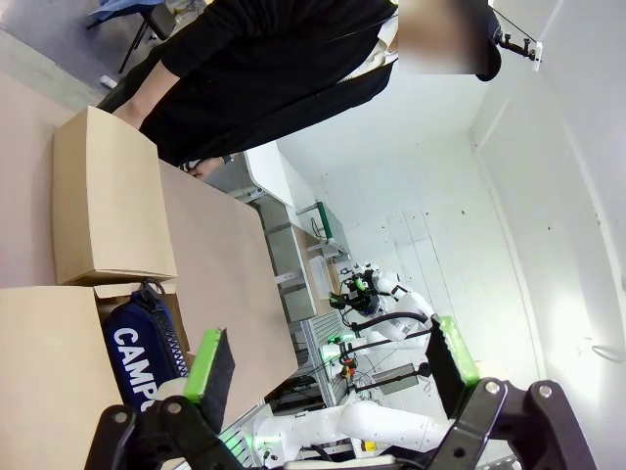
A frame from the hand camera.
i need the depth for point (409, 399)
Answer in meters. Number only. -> 3.02
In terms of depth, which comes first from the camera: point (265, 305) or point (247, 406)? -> point (247, 406)
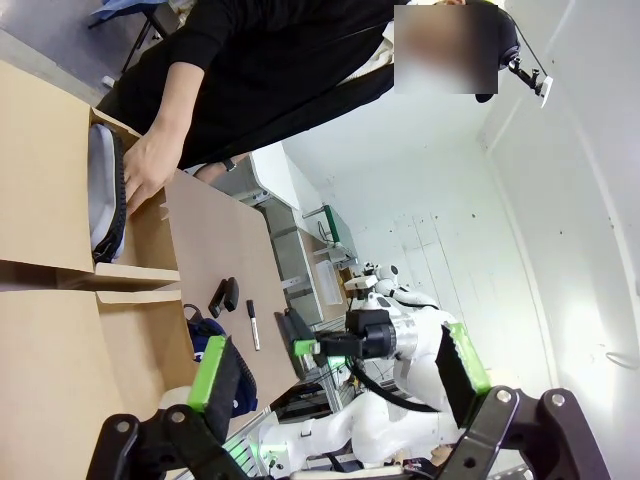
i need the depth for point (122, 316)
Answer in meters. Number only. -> 0.49
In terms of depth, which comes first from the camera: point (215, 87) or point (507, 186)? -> point (215, 87)
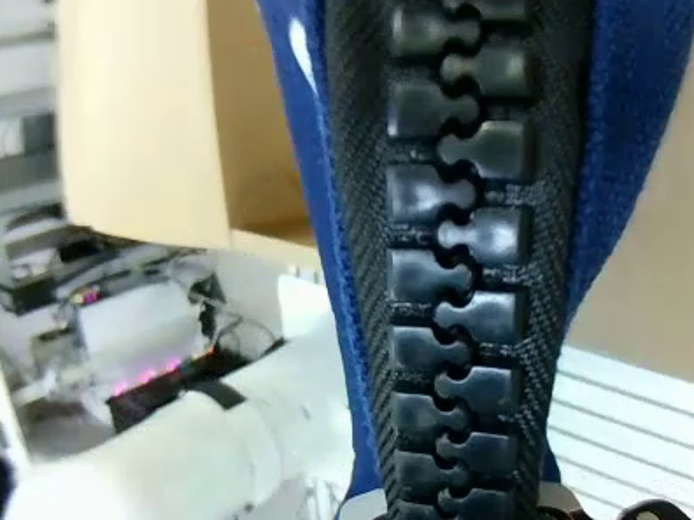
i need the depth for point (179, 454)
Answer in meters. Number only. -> 0.46
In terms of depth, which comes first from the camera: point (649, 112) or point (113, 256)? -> point (649, 112)
